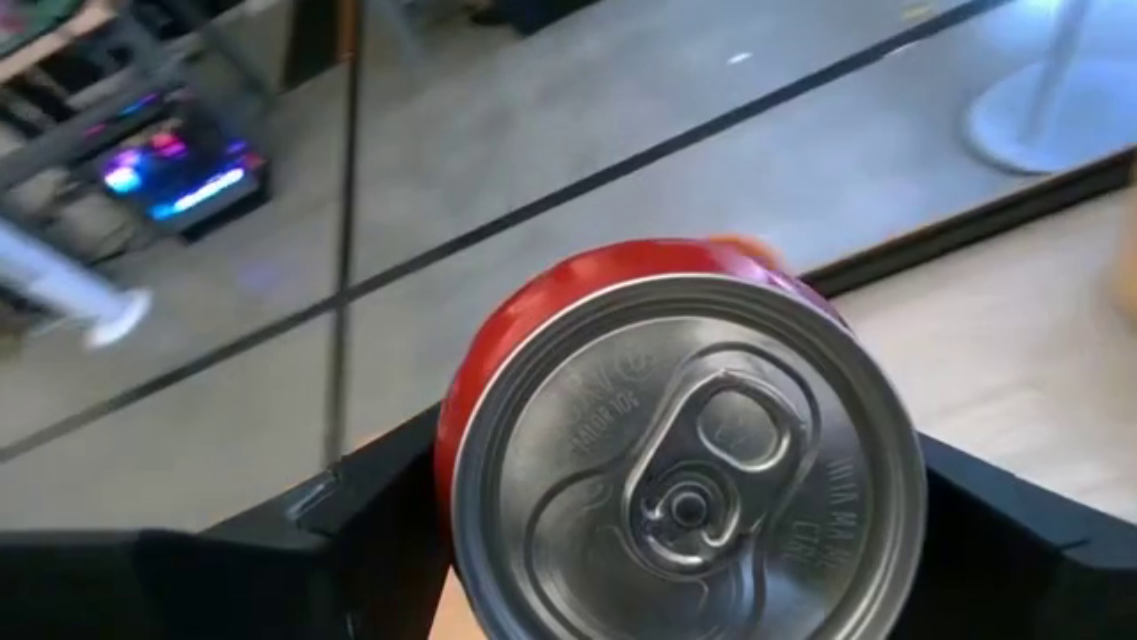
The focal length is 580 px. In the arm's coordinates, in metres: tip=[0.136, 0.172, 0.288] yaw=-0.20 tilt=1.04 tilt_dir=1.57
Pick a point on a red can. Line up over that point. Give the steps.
Red can: at (684, 466)
Spot straight below the gripper: (626, 426)
Offset right in the picture ≈ 0.014 m
Offset up in the picture ≈ -0.022 m
Picture right, in the arm's axes = (cos(yaw), sin(yaw)) = (cos(-0.20), sin(-0.20)) = (0.980, -0.199)
Picture up, in the arm's axes = (-sin(yaw), cos(yaw)) = (0.199, 0.980)
Move = offset right * picture right + offset up * picture up = 0.014 * (0.980, -0.199) + (-0.022) * (0.199, 0.980) = (0.009, -0.024) m
Target = tip + move = (0.136, 0.172) + (0.009, -0.024) = (0.145, 0.148) m
Length of the move = sqrt(0.009^2 + (-0.024)^2) = 0.026 m
Lined up before moving (within 0.02 m)? 0.026 >= 0.02, so no
